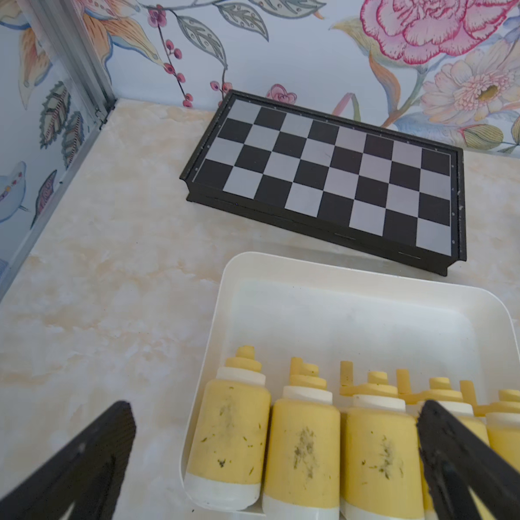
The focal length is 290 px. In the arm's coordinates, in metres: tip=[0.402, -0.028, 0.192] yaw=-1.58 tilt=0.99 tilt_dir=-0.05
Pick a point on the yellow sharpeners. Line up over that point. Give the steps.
Yellow sharpeners: pixel (229, 431)
Spot straight below the gripper: (268, 426)
Error right in the picture ≈ -0.023 m
Error up in the picture ≈ -0.003 m
Picture right, in the arm's axes = (cos(yaw), sin(yaw)) = (cos(-1.58), sin(-1.58)) = (-0.009, -1.000)
Picture up, in the arm's axes = (-sin(yaw), cos(yaw)) = (1.000, -0.009)
Move = error right × picture right + error up × picture up = -0.023 × (-0.009, -1.000) + (-0.003) × (1.000, -0.009) = (-0.003, 0.023) m
Goal = tip + move = (0.402, -0.028) + (-0.003, 0.023) = (0.399, -0.005) m
Distance to move = √((-0.003)² + 0.023²) = 0.023 m
Lined up before the move (within 0.02 m)? 0.023 ≥ 0.02, so no
